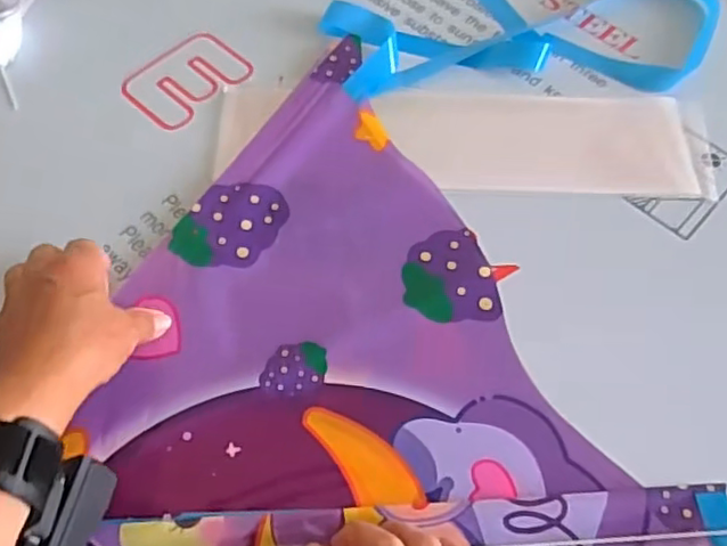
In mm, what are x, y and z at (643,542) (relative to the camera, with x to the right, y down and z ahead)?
(156, 150, 409)

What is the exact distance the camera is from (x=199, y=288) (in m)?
0.473

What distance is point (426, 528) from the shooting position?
1.294ft

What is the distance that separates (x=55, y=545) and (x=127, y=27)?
419 mm

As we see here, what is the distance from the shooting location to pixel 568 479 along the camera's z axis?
426 mm

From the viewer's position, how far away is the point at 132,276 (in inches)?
18.63

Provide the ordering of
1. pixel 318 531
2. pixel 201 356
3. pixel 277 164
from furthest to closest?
pixel 277 164 → pixel 201 356 → pixel 318 531

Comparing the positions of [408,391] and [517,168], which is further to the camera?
[517,168]

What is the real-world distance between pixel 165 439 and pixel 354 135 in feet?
0.839

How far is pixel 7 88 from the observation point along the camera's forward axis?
0.551 m

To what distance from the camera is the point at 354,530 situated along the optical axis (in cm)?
38.7

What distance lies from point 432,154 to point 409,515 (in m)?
0.263

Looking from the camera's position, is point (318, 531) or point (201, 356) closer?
point (318, 531)

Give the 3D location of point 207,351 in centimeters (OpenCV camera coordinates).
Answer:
(-10.0, 5.0, 45.5)

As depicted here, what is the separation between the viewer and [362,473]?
16.71 inches

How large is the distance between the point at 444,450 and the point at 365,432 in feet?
0.161

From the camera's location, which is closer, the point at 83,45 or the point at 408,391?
the point at 408,391

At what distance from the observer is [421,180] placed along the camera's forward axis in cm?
51.9

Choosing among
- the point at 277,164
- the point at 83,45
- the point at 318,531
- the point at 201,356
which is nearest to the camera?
the point at 318,531

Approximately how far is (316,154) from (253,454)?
0.724 feet

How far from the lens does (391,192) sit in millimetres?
516

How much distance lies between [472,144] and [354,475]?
26.2 cm

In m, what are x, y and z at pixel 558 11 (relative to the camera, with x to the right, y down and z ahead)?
(0.169, -0.226, 0.604)
